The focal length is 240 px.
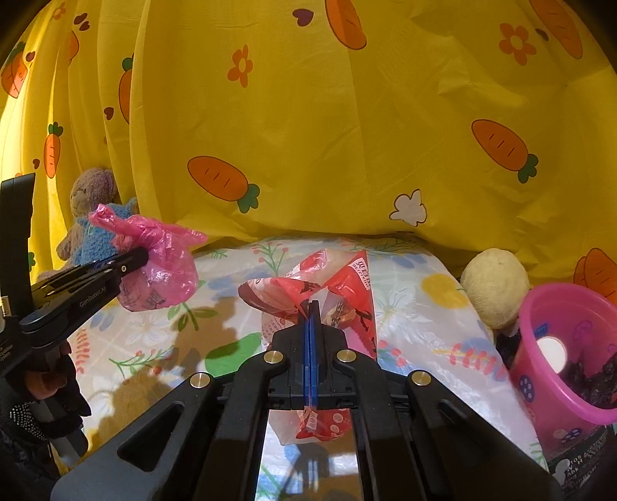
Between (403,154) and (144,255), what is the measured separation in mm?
343

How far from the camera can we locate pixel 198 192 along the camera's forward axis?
1.460 feet

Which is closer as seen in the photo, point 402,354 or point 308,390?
point 308,390

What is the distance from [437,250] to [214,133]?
482mm

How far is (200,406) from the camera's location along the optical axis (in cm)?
5.5

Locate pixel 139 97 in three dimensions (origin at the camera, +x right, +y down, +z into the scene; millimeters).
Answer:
(-285, -263, 264)

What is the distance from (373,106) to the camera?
257mm

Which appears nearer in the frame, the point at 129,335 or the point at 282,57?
the point at 282,57

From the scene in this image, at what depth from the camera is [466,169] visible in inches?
13.58

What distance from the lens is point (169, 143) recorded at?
36.3 cm

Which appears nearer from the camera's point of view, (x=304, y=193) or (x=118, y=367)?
(x=118, y=367)

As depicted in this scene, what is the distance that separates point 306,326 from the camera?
0.346 ft

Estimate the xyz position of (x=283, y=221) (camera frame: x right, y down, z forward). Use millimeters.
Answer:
(-43, -59, 443)

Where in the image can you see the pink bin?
[570,347]

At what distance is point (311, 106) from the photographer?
0.923 feet

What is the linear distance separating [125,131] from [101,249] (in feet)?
0.850

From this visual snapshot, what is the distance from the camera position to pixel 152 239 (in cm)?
19.2

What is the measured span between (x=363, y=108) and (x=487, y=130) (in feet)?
0.864
